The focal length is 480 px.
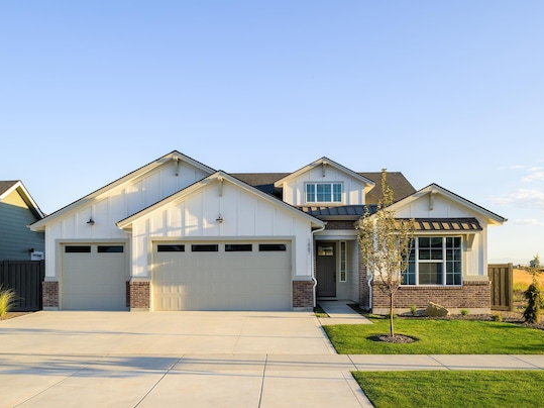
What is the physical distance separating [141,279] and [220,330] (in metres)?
5.27

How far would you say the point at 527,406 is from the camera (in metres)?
6.61

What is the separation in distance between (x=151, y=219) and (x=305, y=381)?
10786mm

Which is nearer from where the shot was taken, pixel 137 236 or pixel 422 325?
pixel 422 325

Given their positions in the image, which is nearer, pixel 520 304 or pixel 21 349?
pixel 21 349

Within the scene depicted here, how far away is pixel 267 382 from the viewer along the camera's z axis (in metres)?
7.94

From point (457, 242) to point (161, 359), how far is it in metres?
11.3

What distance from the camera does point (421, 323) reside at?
1403cm

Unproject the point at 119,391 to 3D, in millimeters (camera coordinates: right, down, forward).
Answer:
(-2349, 2891, 7537)

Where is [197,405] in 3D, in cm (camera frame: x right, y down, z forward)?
(-104, 283, 681)

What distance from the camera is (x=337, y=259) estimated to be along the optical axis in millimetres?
20224

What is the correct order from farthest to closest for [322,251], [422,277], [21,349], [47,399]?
[322,251] → [422,277] → [21,349] → [47,399]

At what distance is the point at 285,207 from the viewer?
17135 millimetres

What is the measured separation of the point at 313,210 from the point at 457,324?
7080mm

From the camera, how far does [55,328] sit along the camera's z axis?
13653mm

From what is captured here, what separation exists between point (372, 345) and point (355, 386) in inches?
128

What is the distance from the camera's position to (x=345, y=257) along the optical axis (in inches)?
793

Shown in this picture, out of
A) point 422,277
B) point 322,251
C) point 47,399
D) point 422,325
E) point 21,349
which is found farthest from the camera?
point 322,251

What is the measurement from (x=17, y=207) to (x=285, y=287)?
13.6 meters

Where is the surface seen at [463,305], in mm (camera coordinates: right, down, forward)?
(6698, 3544, 16608)

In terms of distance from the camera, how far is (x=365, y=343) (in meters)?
11.0

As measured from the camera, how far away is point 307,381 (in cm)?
799

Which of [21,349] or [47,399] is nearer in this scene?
[47,399]
